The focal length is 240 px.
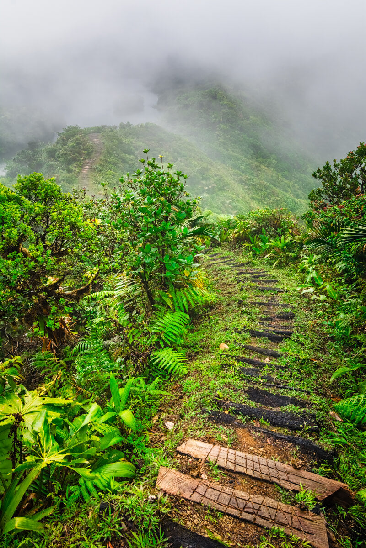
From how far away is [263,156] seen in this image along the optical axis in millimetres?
30828

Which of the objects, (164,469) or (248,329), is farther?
(248,329)

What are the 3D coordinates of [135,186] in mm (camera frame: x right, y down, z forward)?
(-772, -1435, 3879)

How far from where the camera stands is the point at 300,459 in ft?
5.82

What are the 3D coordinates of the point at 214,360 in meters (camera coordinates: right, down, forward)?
(0.39, 1.07, 2.95)

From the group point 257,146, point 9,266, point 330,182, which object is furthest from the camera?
point 257,146

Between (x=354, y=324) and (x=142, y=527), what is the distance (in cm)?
313

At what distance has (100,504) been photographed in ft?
4.92

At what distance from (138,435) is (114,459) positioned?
0.33 meters

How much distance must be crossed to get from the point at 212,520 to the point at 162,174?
137 inches

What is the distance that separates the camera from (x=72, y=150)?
1936cm

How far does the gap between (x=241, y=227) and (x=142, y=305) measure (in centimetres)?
525

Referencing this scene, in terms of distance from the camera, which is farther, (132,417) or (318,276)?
(318,276)

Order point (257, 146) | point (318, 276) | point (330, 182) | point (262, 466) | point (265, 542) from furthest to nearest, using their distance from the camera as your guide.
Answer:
1. point (257, 146)
2. point (330, 182)
3. point (318, 276)
4. point (262, 466)
5. point (265, 542)

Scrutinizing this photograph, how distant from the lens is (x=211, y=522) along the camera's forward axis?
140cm

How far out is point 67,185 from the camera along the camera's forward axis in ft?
51.2

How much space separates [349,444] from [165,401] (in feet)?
5.32

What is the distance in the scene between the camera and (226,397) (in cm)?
236

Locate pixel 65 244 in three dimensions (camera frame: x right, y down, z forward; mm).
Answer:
(-2078, -523, 4215)

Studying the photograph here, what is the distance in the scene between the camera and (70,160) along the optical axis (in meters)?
18.6

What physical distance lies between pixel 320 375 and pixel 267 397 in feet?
2.44

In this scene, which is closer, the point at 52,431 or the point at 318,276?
the point at 52,431

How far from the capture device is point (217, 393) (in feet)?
7.91
